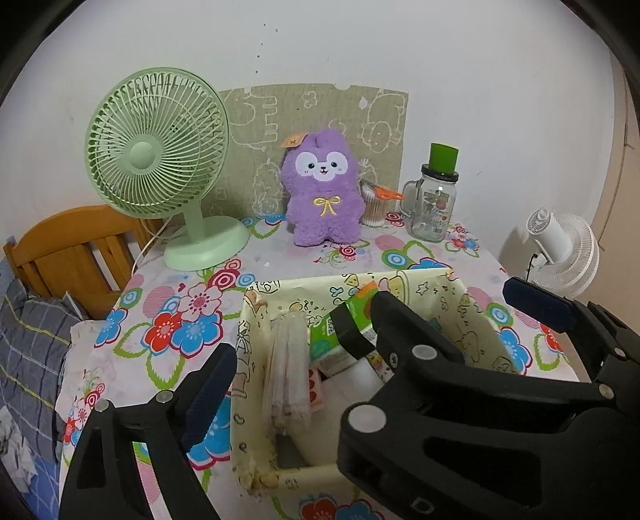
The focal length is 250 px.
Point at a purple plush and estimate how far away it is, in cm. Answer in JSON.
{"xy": [324, 196], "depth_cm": 38.6}
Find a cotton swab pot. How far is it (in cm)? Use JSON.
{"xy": [376, 204], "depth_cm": 45.1}
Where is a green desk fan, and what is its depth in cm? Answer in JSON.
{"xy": [156, 148], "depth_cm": 20.8}
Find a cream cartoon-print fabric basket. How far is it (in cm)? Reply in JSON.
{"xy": [400, 278], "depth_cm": 21.4}
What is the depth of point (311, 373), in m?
0.177
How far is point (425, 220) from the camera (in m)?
0.419
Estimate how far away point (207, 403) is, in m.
0.077
